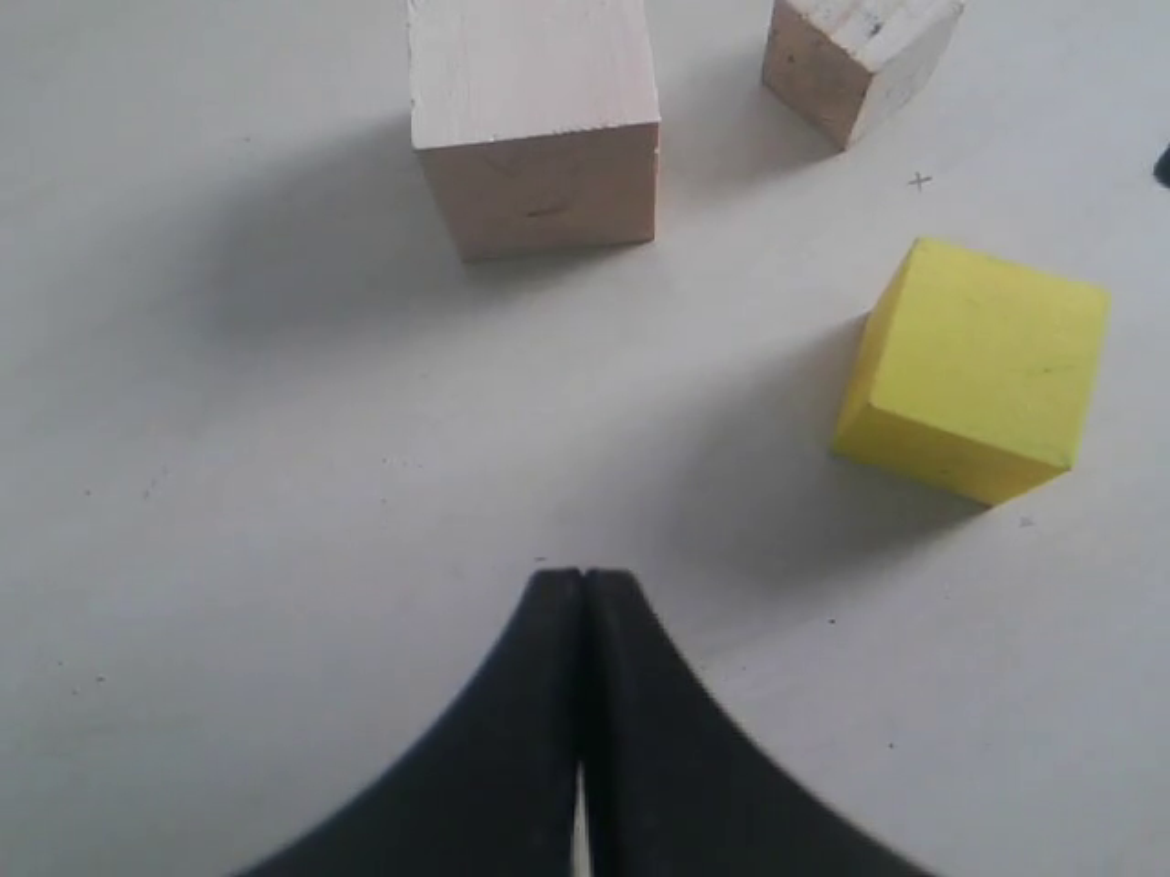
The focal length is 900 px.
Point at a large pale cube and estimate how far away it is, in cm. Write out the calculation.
Position in the image: (532, 121)
Opposite edges: (412, 131), (659, 123)
Apparent span = √((659 - 412)² + (131 - 123)²) = 247 px
Physical span ≈ 7.8 cm
Distance from the camera = focal length · physical span / apparent span = 900 · 7.8 / 247 = 28.4 cm
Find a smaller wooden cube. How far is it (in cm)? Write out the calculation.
Position in the image: (856, 59)
Opposite edges: (765, 74), (929, 74)
Apparent span = 929 - 765 = 164 px
Physical span ≈ 6.1 cm
Distance from the camera = focal length · physical span / apparent span = 900 · 6.1 / 164 = 33.5 cm
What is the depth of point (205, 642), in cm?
32.0
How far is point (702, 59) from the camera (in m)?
0.376
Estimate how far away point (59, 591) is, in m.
0.330
